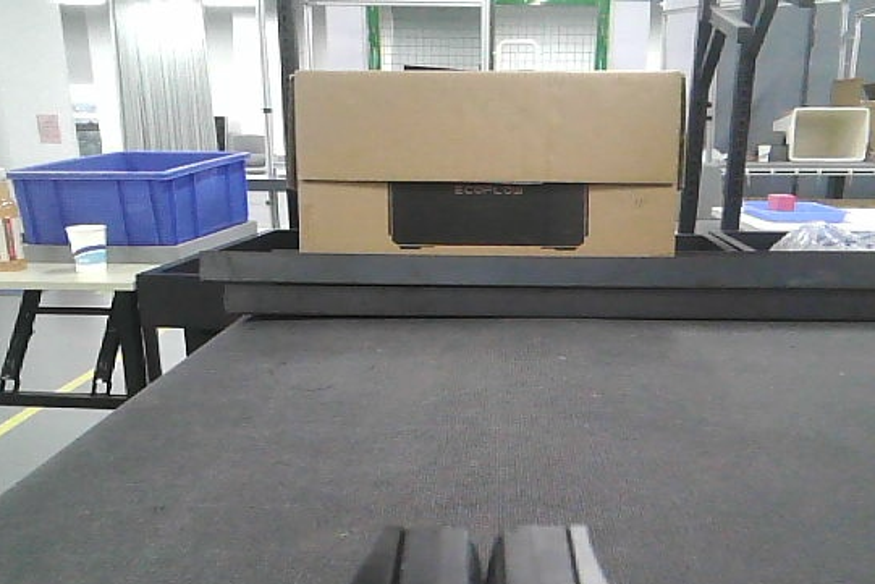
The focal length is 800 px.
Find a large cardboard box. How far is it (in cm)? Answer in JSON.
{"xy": [489, 162], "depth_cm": 92.7}
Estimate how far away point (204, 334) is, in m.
1.37
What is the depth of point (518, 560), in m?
0.10
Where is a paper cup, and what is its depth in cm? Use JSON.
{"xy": [84, 243], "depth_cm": 140.2}
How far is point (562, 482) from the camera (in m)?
0.53
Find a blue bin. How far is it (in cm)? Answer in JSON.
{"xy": [130, 194], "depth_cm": 146.0}
